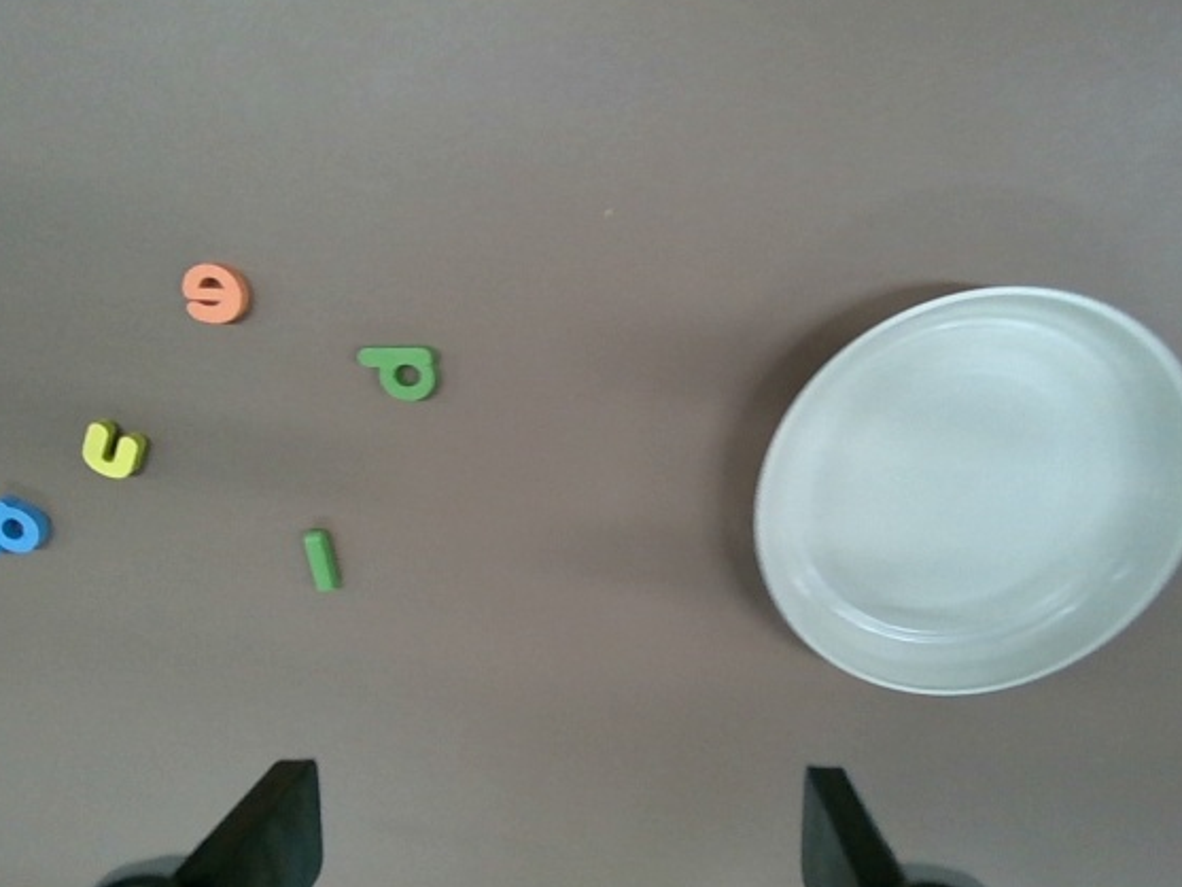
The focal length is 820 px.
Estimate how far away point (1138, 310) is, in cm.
36.0
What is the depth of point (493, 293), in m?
0.36
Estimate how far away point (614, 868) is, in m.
0.48
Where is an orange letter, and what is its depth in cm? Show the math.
Location: (215, 289)
Edge pixels: (183, 293), (249, 293)
Size in the image = 249 − 183 = 66 px
True size ≈ 2.8 cm
Distance from the camera = focal length × true size ÷ size in the image = 820 × 2.8 ÷ 66 = 34.8 cm
